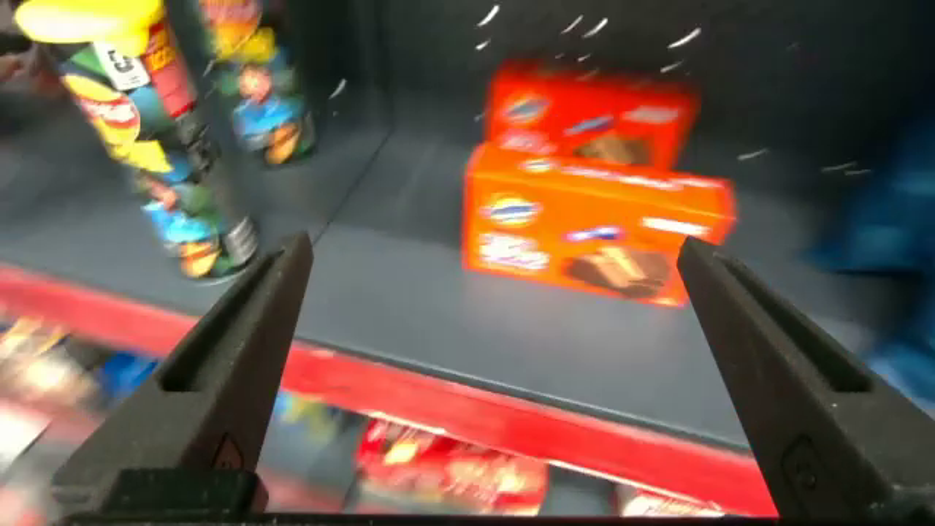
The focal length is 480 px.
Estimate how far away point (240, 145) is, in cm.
50.6
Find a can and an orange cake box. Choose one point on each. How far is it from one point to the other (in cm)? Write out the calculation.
Can: pixel (254, 67), depth ≈ 42.2 cm
Orange cake box: pixel (579, 224), depth ≈ 32.8 cm
Offset across the image ≈ 29.9 cm
Depth offset = 42.2 − 32.8 = 9.4 cm
Total distance = √(offset across the image² + depth offset²) = √(29.9² + 9.4²) = 31.3 cm
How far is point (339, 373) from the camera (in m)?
0.35
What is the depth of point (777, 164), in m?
0.46
